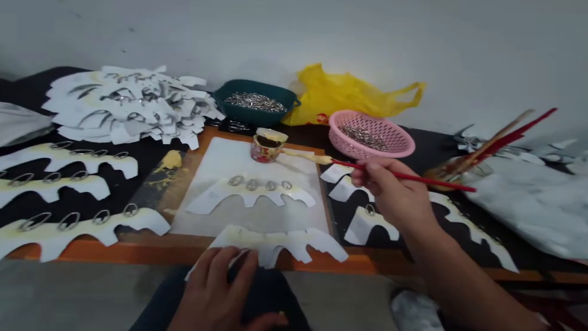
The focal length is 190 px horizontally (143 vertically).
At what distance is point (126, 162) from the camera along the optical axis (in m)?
0.315

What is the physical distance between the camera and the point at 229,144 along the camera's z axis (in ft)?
1.402

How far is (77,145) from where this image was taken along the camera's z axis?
1.043 feet

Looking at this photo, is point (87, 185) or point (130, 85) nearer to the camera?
point (87, 185)

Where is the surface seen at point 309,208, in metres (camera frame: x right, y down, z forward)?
(0.027, 0.107, 0.380)

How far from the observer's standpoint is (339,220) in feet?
1.267

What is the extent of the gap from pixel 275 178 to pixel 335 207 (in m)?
0.142

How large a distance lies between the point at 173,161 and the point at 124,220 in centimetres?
14.7

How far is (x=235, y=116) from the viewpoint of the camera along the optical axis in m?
0.482

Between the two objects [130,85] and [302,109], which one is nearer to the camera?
[130,85]

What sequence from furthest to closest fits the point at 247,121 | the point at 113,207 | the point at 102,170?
the point at 247,121, the point at 102,170, the point at 113,207

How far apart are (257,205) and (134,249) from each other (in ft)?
0.621

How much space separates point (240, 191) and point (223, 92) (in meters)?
0.363

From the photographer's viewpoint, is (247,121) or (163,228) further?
(247,121)

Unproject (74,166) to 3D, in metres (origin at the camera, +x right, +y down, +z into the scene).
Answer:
(-0.385, 0.005, 0.284)

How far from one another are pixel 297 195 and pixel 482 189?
1.492ft

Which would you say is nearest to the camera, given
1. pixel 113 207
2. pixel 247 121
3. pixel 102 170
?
pixel 113 207

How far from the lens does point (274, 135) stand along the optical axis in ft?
1.164

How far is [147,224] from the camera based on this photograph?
0.267m

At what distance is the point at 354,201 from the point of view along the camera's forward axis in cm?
42.7

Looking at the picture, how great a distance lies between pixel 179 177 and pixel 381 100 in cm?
55.8

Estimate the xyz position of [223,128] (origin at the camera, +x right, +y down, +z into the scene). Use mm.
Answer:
(-185, -128, 467)

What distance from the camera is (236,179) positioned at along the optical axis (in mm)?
370
